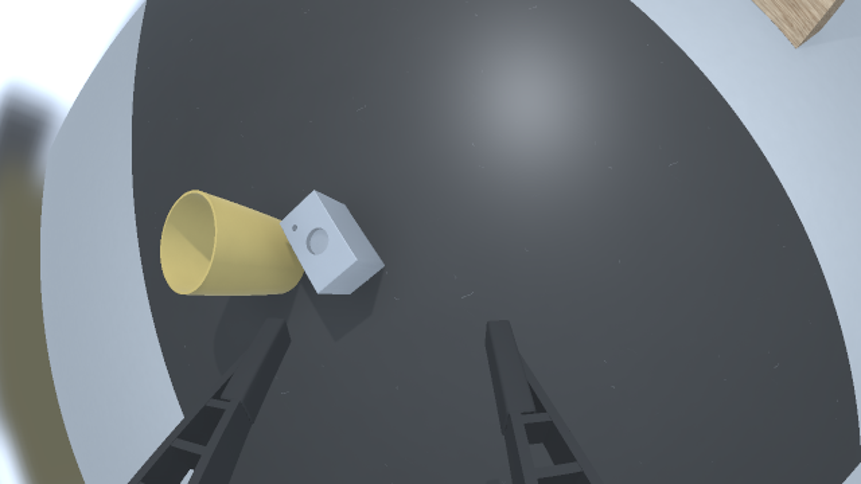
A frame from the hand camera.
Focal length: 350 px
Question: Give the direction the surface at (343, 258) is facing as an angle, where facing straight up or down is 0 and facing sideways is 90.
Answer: 1°.

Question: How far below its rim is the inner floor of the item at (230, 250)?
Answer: 10.1 centimeters.

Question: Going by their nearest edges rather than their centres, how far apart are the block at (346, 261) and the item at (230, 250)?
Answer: 0.9 centimeters.

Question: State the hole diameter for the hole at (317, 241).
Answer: 1.9 centimeters.

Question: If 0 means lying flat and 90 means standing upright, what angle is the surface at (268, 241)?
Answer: 88°.

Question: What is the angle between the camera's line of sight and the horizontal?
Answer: 72°.

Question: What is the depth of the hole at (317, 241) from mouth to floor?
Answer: 0.5 centimeters.

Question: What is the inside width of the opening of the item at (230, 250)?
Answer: 6.9 centimeters.

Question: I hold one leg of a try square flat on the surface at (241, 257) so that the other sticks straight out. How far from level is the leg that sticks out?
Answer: 1°.

